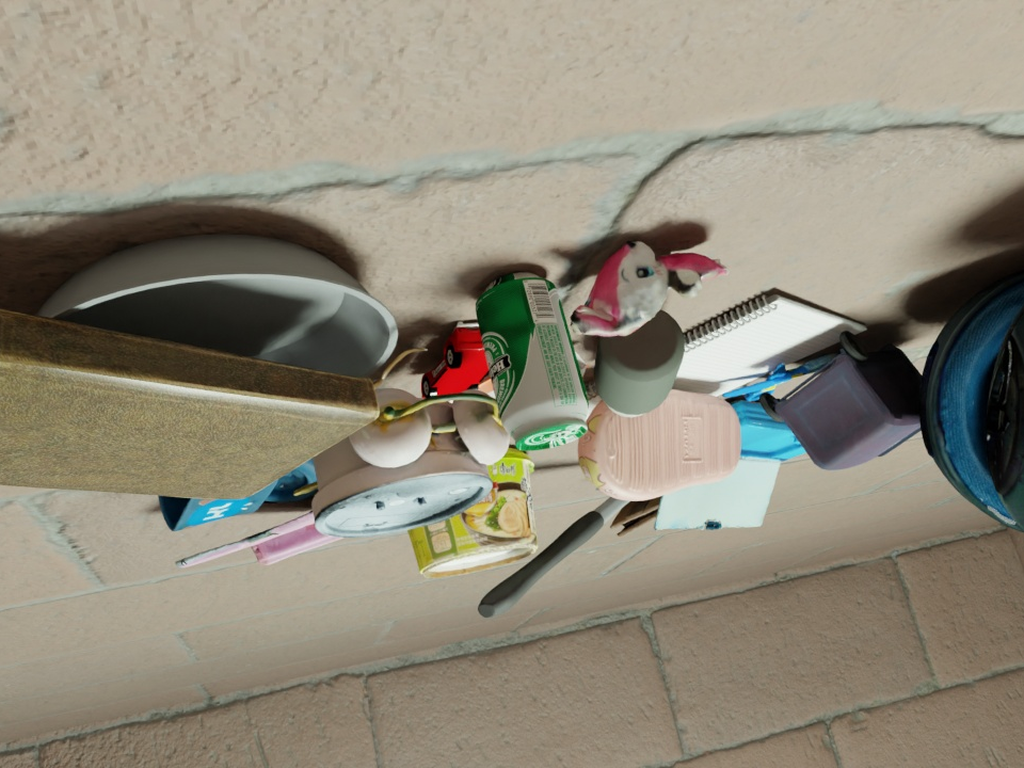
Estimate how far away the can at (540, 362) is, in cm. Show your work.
Opposite edges: (508, 274), (556, 447)
True span parallel to the image plane ≈ 10.8 cm
Apparent span = √((556 - 508)² + (447 - 274)²) = 180 px
Focal length ≈ 980 px
Distance from the camera = focal length × true span / apparent span = 980 × 10.8 / 180 = 58.8 cm
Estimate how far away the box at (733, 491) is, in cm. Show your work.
Opposite edges: (758, 400), (663, 530)
True span parallel to the image plane ≈ 17.8 cm
Apparent span = √((758 - 663)² + (530 - 400)²) = 161 px
Distance from the camera = focal length × true span / apparent span = 980 × 17.8 / 161 = 108.3 cm
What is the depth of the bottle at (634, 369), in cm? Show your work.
Opposite edges: (657, 314), (657, 408)
True span parallel to the image plane ≈ 6.8 cm
Apparent span = 408 - 314 = 94 px
Distance from the camera = focal length × true span / apparent span = 980 × 6.8 / 94 = 70.9 cm
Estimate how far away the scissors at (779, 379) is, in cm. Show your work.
Opposite edges: (728, 400), (832, 354)
True span parallel to the image plane ≈ 10.4 cm
Apparent span = √((832 - 728)² + (400 - 354)²) = 114 px
Distance from the camera = focal length × true span / apparent span = 980 × 10.4 / 114 = 89.4 cm
